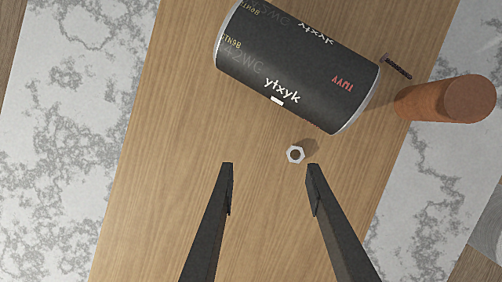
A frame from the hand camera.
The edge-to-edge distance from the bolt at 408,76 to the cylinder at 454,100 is 0.5 cm.
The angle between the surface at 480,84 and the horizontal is 0 deg.
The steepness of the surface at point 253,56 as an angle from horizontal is 24 deg.
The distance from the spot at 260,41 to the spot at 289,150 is 10.7 cm.
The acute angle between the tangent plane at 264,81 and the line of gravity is 43 deg.
